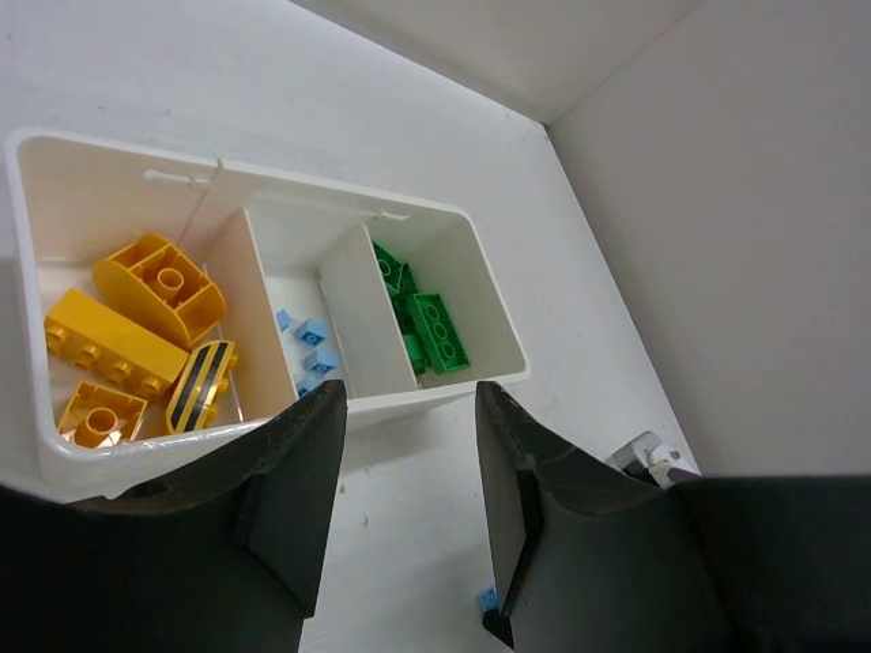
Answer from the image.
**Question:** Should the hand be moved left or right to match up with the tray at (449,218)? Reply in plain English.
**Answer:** Right for the tray at (449,218).

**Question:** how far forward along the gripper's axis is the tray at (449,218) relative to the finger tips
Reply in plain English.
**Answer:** Around 24.2 cm forward.

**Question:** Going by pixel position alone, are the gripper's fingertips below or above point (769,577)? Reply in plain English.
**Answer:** In the image, the gripper's fingertips are above point (769,577).

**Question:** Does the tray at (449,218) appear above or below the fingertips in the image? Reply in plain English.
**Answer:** In the image, the tray at (449,218) is above the fingertips.

